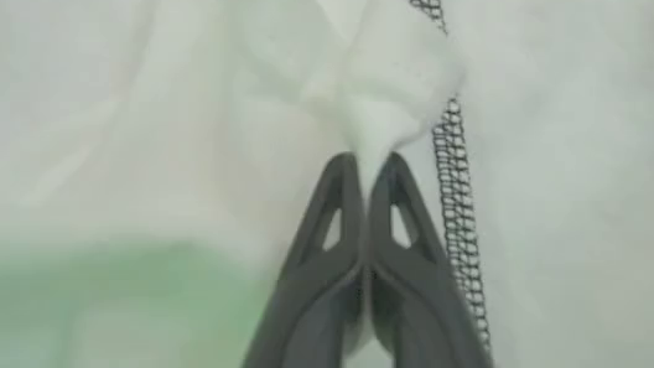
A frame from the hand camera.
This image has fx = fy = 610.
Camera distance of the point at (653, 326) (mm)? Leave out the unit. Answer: 160
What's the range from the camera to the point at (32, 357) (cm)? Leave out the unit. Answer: 13.3
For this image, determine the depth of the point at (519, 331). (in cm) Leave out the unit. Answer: 15.3
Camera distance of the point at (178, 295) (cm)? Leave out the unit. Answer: 13.6
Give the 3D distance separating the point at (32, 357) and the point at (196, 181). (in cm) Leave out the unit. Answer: 5.0
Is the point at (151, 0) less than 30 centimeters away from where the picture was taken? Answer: Yes
